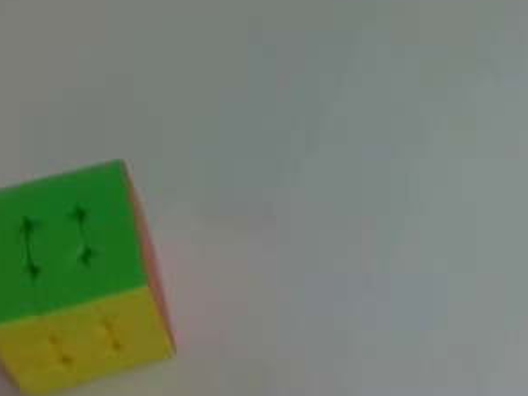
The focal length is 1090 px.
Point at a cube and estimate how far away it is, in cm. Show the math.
Position in the image: (68, 273)
Endpoints: (39, 181), (89, 378)
Size in the image = √((89 - 39)² + (378 - 181)²) = 203 px
True size ≈ 7.1 cm
Depth = focal length · true size / size in the image = 1090 · 7.1 / 203 = 38.1 cm
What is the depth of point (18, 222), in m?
0.36
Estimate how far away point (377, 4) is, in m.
0.50
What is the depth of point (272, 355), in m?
0.40
